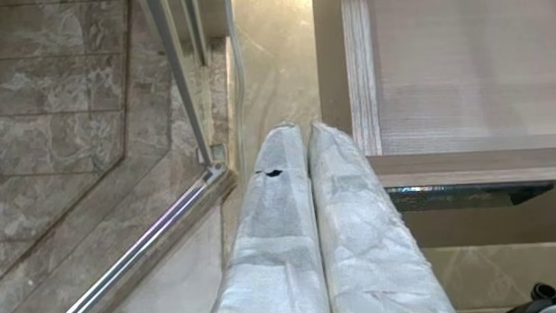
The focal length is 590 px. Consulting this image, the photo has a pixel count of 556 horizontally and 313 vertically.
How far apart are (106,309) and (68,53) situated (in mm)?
259

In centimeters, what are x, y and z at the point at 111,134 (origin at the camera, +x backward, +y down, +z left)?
(-57.4, -2.2, 16.3)

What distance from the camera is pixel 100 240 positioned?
53.5 centimetres

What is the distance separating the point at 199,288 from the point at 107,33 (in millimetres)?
276

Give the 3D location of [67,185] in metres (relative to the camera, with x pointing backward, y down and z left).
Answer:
(-0.553, 0.027, 0.200)

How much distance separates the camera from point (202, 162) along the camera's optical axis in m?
0.554

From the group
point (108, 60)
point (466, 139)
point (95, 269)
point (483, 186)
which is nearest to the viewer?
point (483, 186)

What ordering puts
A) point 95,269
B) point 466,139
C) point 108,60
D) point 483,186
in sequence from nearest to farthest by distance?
point 483,186
point 466,139
point 95,269
point 108,60

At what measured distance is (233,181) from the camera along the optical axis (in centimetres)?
56.9

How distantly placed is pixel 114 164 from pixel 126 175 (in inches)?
0.69

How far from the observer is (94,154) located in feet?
1.854

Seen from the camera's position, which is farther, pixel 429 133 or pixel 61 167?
pixel 61 167

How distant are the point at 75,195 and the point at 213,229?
0.436 ft

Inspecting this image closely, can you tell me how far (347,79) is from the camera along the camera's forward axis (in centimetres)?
29.9

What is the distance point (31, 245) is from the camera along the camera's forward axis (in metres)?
0.533

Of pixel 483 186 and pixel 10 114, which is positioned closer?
pixel 483 186

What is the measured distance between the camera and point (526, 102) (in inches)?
16.16

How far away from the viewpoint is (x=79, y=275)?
0.524 metres

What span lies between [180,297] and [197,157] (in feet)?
0.427

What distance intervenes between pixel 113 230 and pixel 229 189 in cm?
11.5

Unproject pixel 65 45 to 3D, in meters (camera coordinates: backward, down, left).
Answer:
(-0.598, -0.114, 0.218)

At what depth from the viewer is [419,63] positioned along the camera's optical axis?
0.416 metres

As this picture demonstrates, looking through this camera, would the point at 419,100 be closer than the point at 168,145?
Yes
